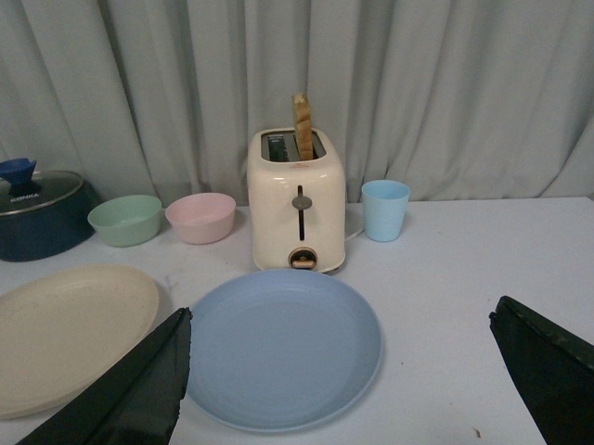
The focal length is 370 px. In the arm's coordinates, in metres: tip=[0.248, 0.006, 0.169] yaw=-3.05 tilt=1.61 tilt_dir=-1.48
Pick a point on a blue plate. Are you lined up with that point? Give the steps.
Blue plate: at (285, 352)
Spot straight below the gripper: below the image
Gap right in the image ≈ -0.029 m
Gap up in the image ≈ 0.223 m
Image right, in the arm's axes = (cos(yaw), sin(yaw)) = (cos(-3.05), sin(-3.05)) = (-0.996, -0.091)
Image up, in the arm's axes = (-sin(yaw), cos(yaw)) = (0.091, -0.996)
Move = gap right × image right + gap up × image up = -0.029 × (-0.996, -0.091) + 0.223 × (0.091, -0.996) = (0.049, -0.219) m
New position = tip + move = (0.248, 0.006) + (0.049, -0.219) = (0.297, -0.213) m
Length of the move = √(0.049² + (-0.219)²) = 0.224 m
Lined up (within 0.02 m)? 0.224 ≥ 0.02, so no
